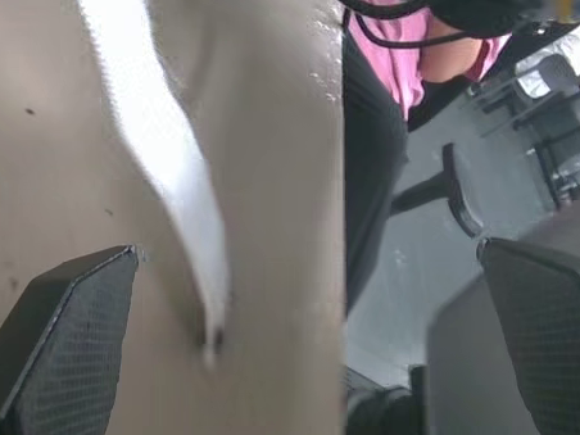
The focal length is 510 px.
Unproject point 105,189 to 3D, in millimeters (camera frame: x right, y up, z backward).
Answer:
(-55, 9, -151)

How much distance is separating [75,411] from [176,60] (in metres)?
0.165

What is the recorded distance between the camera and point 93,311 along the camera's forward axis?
78mm

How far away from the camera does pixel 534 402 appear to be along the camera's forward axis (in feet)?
0.278

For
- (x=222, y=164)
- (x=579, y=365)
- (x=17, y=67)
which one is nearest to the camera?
(x=579, y=365)

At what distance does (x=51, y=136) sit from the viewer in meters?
0.145

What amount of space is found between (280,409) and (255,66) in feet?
0.535

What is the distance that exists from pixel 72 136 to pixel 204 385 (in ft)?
0.274

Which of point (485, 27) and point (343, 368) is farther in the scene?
point (485, 27)

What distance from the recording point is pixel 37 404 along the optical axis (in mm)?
59

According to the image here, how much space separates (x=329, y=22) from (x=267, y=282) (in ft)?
0.739

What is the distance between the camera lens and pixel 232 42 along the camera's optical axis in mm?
244

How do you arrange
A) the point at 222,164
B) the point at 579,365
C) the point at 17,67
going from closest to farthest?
the point at 579,365
the point at 17,67
the point at 222,164

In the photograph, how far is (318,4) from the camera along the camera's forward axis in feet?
1.142

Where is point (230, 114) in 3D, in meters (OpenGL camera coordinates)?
(-0.026, 0.044, -0.218)

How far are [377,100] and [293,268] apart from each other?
1.936 feet

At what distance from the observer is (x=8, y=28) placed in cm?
15.0

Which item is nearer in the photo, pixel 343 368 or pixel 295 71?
pixel 343 368

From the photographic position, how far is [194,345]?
0.148 meters

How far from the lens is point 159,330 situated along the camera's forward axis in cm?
14.2

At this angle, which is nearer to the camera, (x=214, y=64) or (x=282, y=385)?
(x=282, y=385)

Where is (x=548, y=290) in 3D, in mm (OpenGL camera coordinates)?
(41, -12, -82)
